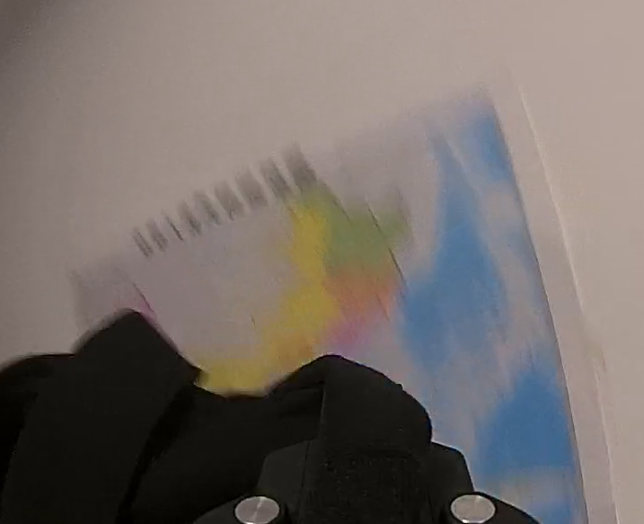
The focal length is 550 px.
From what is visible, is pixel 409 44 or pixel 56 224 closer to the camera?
pixel 409 44

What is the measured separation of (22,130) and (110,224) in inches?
24.94

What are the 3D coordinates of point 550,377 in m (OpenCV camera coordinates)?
(0.237, 0.120, 0.539)

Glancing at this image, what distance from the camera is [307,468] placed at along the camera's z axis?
9.9 cm

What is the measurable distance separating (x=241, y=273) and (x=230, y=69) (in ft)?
1.085

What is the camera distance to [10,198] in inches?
55.86

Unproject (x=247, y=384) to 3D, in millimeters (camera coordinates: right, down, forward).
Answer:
(-110, 177, 797)

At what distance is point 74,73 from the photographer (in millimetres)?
1216

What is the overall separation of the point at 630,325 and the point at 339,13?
21.63 inches

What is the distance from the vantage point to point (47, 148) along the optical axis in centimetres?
127.5

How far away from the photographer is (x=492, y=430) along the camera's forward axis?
1.885ft

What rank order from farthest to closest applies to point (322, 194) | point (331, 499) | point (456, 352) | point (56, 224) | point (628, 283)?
1. point (56, 224)
2. point (322, 194)
3. point (456, 352)
4. point (628, 283)
5. point (331, 499)

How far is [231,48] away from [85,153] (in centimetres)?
47.5

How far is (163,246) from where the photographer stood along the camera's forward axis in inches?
36.67

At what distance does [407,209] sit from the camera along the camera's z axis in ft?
2.132

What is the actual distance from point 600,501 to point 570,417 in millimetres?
101

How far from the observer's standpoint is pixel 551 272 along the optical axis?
0.542 meters

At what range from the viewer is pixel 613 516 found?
0.487 meters

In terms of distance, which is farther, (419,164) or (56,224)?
(56,224)

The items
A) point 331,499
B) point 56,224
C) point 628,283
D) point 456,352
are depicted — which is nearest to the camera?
point 331,499

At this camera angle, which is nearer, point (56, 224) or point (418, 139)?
point (418, 139)

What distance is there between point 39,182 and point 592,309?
1.285 meters

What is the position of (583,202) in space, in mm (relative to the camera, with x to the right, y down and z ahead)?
(265, -61, 522)
